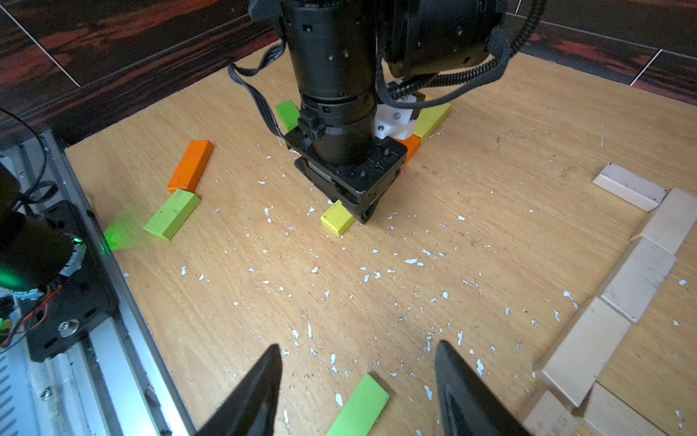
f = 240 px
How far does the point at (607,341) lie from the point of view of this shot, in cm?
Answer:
By my estimate, the point at (607,341) is 20.5 cm from the camera.
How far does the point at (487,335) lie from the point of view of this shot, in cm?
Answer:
By my estimate, the point at (487,335) is 22.5 cm from the camera.
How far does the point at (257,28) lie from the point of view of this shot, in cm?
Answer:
By my estimate, the point at (257,28) is 58.9 cm from the camera.
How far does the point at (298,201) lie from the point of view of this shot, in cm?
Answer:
By my estimate, the point at (298,201) is 31.9 cm from the camera.
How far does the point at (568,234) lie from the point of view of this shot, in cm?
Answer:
By my estimate, the point at (568,234) is 27.2 cm from the camera.
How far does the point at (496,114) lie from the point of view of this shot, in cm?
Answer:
By my estimate, the point at (496,114) is 38.4 cm from the camera.
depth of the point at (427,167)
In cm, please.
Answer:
The distance between the lens and the point at (427,167) is 33.5 cm.
